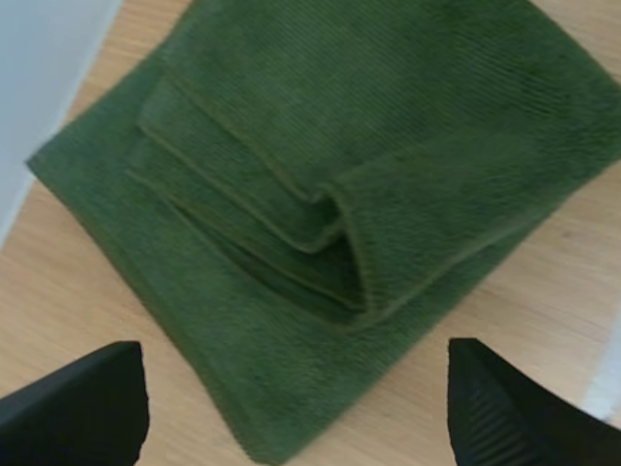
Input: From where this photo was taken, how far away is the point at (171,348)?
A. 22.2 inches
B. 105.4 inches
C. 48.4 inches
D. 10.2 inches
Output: D.
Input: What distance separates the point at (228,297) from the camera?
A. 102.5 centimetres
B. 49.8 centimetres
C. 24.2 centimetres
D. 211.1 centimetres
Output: C.
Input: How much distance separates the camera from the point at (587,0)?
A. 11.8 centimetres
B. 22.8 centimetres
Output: B.
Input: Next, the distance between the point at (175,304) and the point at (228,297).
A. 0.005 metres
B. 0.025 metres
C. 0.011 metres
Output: B.
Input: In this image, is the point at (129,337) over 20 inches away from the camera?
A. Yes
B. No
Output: B.
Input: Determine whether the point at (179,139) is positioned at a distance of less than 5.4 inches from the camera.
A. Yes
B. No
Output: B.
